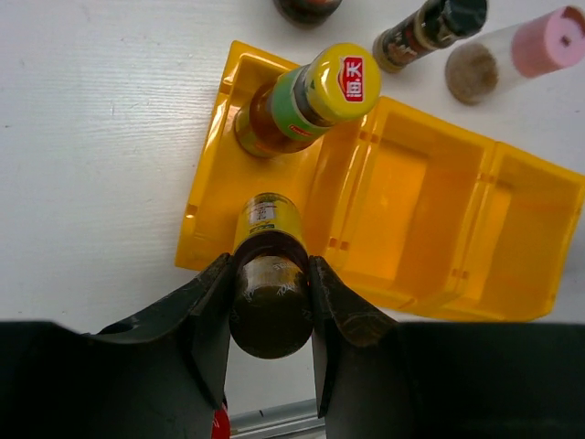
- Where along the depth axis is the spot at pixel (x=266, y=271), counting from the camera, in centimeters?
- Approx. 12.5 centimeters
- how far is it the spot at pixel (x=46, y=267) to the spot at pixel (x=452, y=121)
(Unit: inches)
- Approx. 16.8 inches
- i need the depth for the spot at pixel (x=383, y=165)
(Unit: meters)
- Approx. 0.373 meters
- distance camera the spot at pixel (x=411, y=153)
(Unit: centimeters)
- Approx. 37.3 centimeters
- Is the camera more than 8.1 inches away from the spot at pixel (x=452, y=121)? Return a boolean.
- True
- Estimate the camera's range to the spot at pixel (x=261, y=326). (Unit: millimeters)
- Approx. 118 millimeters
